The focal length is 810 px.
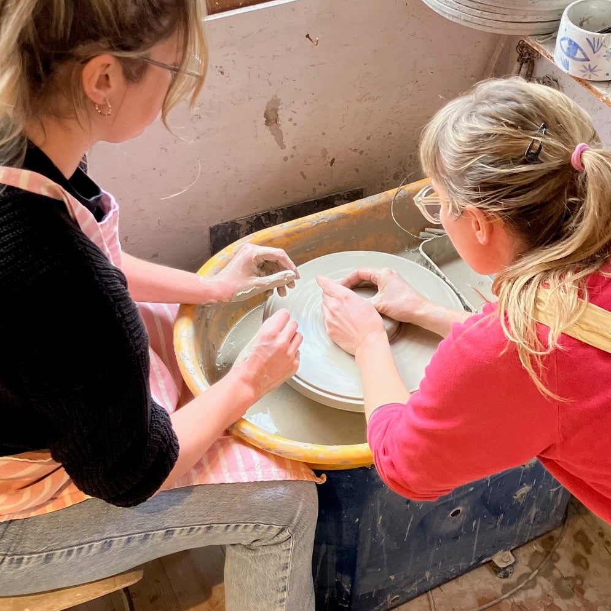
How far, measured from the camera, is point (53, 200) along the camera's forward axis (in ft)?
3.13

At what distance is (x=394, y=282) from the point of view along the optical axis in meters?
1.59

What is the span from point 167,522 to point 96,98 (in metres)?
0.67

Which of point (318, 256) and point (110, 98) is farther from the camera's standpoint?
point (318, 256)

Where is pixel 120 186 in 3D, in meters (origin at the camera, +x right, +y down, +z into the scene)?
(-0.41, -0.26, 1.78)

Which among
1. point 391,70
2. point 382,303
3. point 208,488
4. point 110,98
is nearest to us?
point 110,98

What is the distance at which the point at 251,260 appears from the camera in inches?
65.3

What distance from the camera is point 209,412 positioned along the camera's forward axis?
1.29 metres

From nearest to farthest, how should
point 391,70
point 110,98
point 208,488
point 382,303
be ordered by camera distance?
point 110,98 → point 208,488 → point 382,303 → point 391,70

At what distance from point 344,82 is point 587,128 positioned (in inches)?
36.8

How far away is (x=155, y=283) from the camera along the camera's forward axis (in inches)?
59.9

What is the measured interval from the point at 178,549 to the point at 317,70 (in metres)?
1.07

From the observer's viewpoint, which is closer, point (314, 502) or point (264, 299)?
point (314, 502)

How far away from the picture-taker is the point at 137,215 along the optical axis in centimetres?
186

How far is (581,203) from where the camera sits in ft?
3.17

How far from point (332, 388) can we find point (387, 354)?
16cm

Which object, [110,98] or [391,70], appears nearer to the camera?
[110,98]

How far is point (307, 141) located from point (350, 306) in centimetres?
60

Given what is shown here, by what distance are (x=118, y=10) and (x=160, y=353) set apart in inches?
32.3

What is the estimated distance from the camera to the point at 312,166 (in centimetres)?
202

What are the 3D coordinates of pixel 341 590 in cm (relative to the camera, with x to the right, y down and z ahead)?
(7, 58, 163)

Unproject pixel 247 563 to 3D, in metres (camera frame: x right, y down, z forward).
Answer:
(-0.10, 0.44, 1.38)

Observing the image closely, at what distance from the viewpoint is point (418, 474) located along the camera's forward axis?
1072 millimetres
